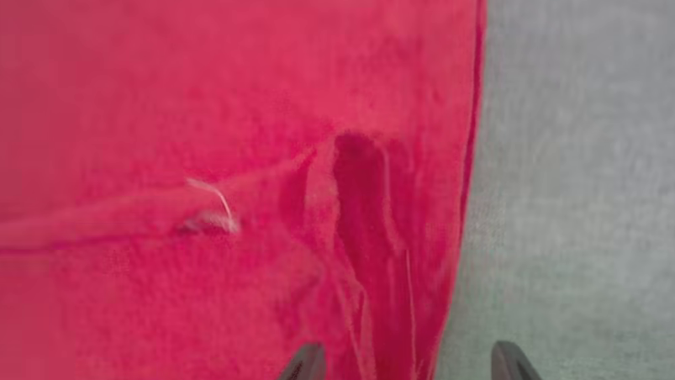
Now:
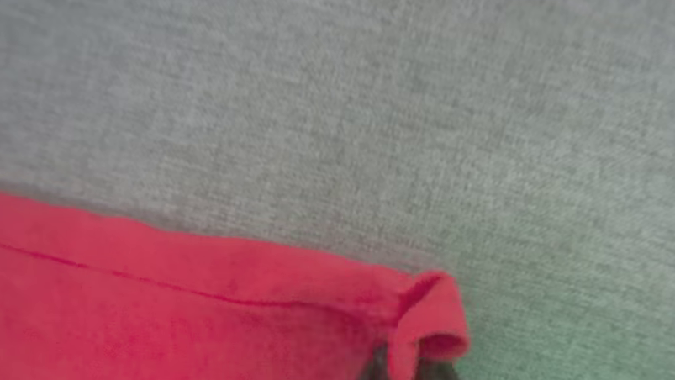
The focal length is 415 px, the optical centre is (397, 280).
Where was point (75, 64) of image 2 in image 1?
out of view
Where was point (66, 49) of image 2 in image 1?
out of view
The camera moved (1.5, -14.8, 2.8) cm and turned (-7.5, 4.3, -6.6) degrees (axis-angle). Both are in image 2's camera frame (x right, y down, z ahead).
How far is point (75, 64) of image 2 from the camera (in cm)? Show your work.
In image 1: out of view, so can't triangulate
Depth ≈ 9.9 cm
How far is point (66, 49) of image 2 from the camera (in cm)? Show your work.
In image 1: out of view, so can't triangulate
Depth ≈ 9.9 cm
